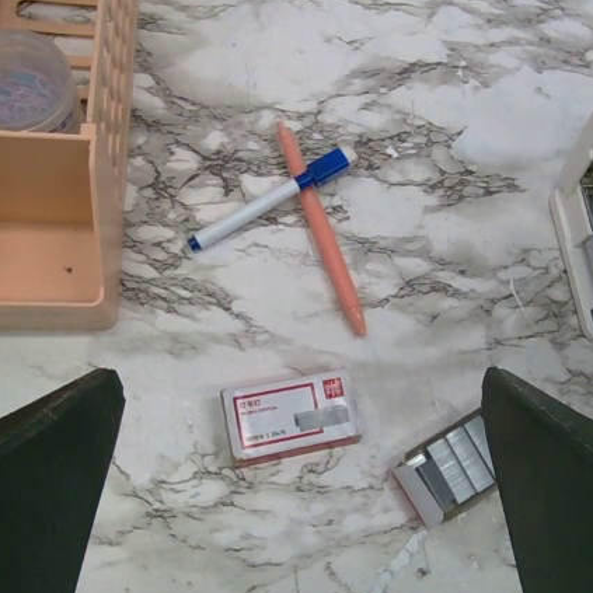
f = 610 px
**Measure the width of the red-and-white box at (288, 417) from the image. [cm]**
3.9 cm

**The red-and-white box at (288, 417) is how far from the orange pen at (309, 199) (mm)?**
129 mm

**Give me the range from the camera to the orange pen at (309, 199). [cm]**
The camera is 36.0 cm from the orange pen at (309, 199).

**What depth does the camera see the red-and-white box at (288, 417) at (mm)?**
313 mm.

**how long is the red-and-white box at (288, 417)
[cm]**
6.7 cm, roughly.

